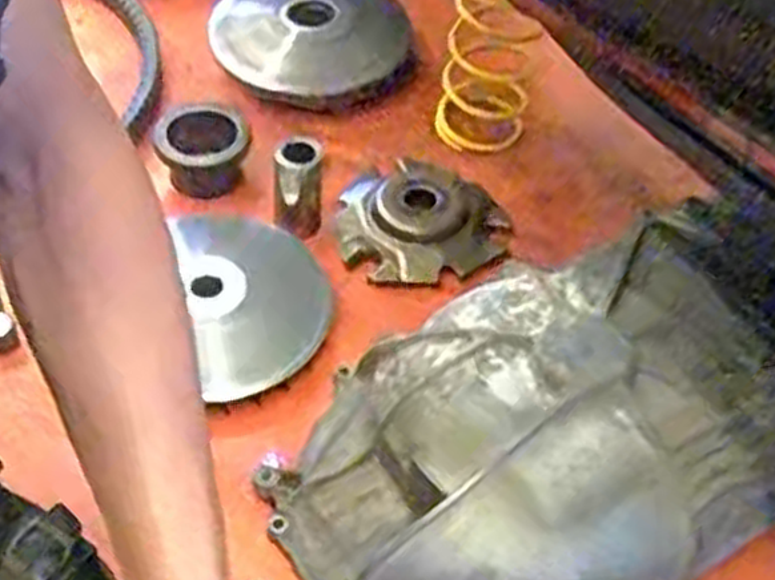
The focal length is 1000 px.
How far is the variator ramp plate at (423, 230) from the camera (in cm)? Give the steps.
Endpoints: (334, 222), (511, 222)
True size ≈ 12.4 cm
Size in pixels = 511 − 334 = 177 px
Distance = focal length × true size ÷ size in pixels = 1000 × 12.4 ÷ 177 = 70.1 cm
